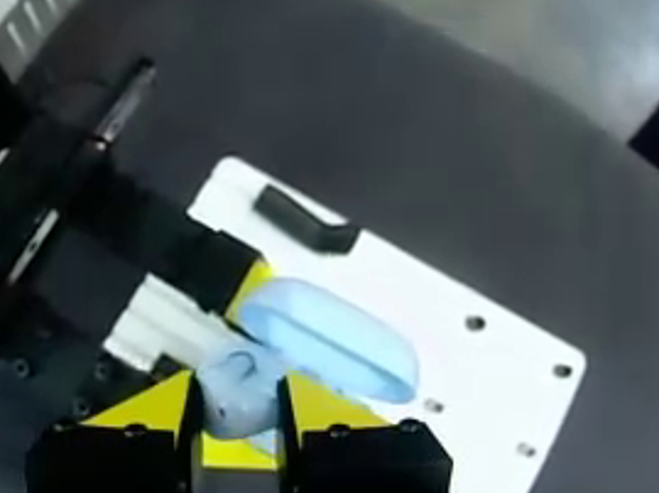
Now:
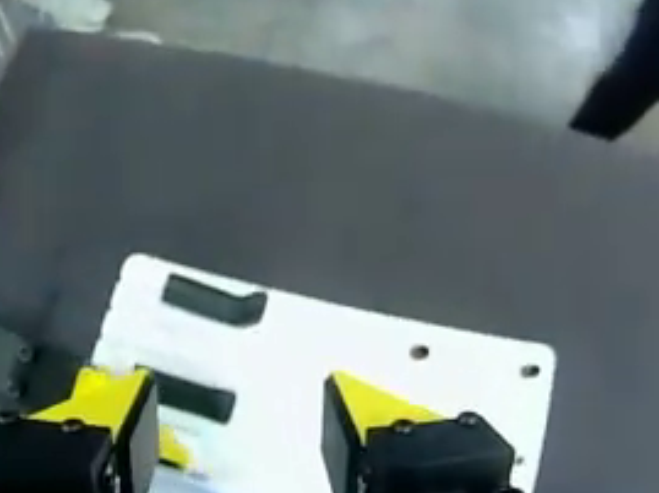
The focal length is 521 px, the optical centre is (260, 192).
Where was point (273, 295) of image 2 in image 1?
[362, 233]
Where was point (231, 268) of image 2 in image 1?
[324, 196]
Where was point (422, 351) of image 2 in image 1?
[478, 323]
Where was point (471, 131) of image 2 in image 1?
[565, 130]
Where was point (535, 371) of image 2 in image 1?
[566, 372]
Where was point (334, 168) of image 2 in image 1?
[437, 126]
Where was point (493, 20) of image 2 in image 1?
[578, 30]
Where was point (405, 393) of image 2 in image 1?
[454, 357]
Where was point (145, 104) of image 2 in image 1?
[268, 15]
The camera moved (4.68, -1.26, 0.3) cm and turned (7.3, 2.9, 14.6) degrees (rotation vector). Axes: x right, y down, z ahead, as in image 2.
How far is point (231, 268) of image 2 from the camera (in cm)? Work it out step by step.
Match in image 1: (324, 196)
Lens distortion: small
Without the rotation = (324, 196) rotated by (-7.3, -2.9, -14.6) degrees = (305, 249)
Disparity in x = 305 − 231 = 74 px
Pixels from centre = 305 − 260 = 45 px
Depth = (focal length × move right − pixels from centre × move ahead) / disparity = (521 × 4.68 − 45 × 0.3) / 74 = (2438.28 − 13.5) / 74 = 2424.78 / 74 = 32.8 cm
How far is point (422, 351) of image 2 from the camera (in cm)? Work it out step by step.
Match in image 1: (478, 323)
Lens distortion: too large to triangulate
Depth by eye ≈ 30.2 cm
